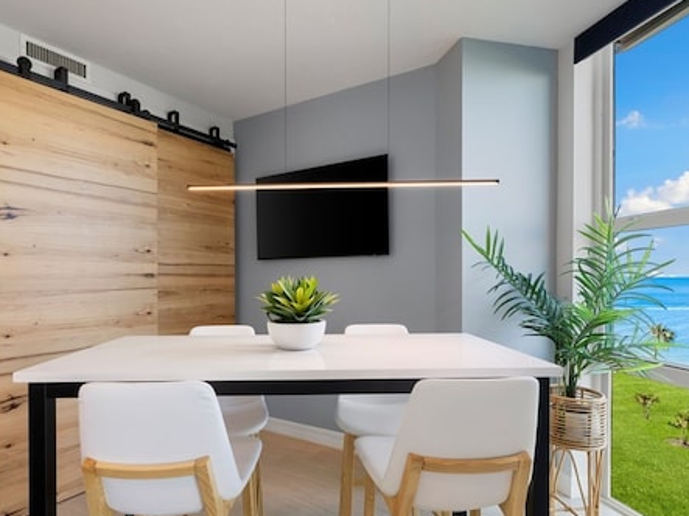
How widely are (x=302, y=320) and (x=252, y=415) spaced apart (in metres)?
0.54

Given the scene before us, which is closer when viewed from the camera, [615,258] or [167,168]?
[615,258]

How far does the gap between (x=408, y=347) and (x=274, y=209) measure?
2.37m

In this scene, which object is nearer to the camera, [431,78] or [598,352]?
[598,352]

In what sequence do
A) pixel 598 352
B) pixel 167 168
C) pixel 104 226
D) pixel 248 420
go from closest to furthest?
pixel 248 420
pixel 598 352
pixel 104 226
pixel 167 168

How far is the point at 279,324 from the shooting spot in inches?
68.3

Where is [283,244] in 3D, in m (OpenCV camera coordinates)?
(-0.49, -0.10, 3.92)

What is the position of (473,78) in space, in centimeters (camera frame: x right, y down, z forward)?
(74, -103, 295)

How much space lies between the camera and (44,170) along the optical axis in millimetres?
2684

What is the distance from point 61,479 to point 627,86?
12.6ft

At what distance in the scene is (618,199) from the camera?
2.87m

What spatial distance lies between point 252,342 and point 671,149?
2.27 meters

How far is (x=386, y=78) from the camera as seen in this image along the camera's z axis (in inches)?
138

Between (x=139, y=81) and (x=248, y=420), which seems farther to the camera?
(x=139, y=81)

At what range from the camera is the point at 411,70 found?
3.40 meters

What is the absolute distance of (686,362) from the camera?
2.43 meters

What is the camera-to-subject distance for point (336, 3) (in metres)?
2.57

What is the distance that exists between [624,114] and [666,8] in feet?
1.94

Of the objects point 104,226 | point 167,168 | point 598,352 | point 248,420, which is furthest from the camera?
point 167,168

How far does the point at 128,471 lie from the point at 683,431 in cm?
295

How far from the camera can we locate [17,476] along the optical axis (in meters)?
2.44

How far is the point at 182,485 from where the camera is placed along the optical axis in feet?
3.97

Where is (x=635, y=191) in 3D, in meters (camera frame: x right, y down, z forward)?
(1.56, -0.35, 2.77)
